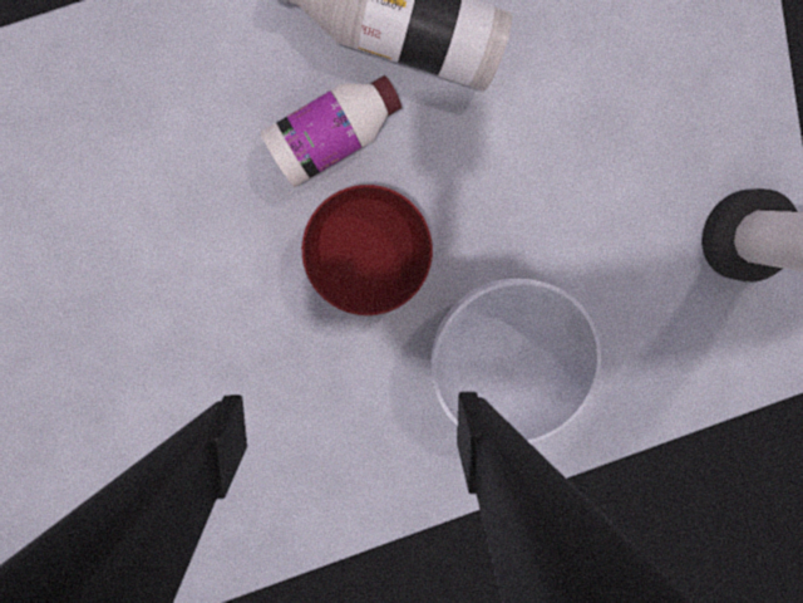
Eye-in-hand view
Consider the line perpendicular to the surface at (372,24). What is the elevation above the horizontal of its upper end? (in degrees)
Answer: 54
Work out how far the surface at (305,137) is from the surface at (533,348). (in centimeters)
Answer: 28.7
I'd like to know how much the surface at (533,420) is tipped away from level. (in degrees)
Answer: 74
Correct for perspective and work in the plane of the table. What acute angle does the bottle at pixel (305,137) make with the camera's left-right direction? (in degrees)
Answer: 30
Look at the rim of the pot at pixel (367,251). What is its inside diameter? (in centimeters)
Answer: 10.4
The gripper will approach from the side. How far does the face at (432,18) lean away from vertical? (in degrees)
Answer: 87
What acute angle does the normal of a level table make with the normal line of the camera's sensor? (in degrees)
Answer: 13
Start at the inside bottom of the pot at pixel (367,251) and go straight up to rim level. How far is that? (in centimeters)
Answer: 4.8
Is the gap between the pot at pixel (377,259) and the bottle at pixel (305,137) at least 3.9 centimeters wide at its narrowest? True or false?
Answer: False.
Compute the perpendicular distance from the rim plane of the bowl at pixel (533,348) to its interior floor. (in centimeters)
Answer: 7.2
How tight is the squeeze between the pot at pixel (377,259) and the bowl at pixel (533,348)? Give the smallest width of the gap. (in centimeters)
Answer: 3.2
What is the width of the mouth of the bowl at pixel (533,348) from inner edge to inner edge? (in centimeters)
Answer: 14.0
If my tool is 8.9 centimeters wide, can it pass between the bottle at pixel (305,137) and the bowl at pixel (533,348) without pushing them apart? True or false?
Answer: True.
